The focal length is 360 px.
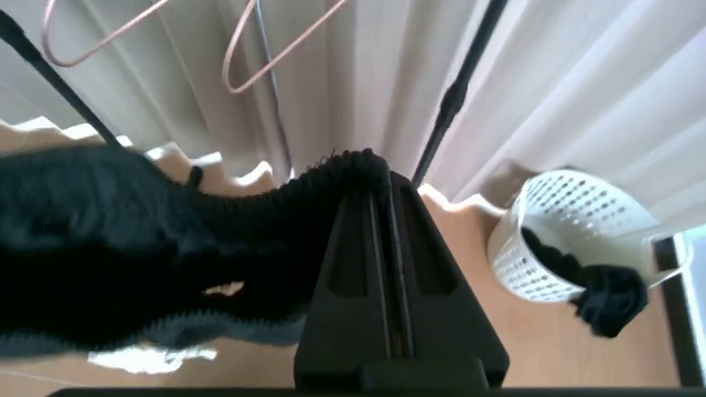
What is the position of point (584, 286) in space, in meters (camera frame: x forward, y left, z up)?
(0.972, -0.639, -0.240)

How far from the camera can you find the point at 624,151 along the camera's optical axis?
940 mm

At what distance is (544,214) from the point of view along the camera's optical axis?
1.319 meters

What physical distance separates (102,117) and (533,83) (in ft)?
4.456

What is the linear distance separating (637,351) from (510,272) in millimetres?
549

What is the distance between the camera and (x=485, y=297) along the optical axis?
4.113 feet

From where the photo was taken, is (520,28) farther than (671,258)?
No

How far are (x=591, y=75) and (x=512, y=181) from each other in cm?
49.2

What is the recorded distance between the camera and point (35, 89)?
1.182 meters

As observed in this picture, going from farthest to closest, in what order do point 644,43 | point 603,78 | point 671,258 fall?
point 671,258 → point 603,78 → point 644,43

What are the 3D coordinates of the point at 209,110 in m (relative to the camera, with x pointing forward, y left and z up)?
(1.020, 0.406, 0.252)

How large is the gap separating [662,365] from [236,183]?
1627 millimetres

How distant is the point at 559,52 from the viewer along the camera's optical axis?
2.247ft

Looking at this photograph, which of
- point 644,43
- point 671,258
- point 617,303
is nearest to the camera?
point 644,43

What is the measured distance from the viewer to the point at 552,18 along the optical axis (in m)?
0.649

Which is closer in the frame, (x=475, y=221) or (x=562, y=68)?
(x=562, y=68)

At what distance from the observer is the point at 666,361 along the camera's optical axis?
1.200 metres

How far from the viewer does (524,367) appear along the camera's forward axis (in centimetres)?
116.1

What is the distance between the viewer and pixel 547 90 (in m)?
0.764

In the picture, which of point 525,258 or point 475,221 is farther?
point 475,221

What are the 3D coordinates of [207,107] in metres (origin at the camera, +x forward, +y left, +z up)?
(1.006, 0.404, 0.258)

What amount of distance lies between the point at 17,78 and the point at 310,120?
0.974 m

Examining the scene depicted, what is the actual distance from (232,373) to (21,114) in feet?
4.115
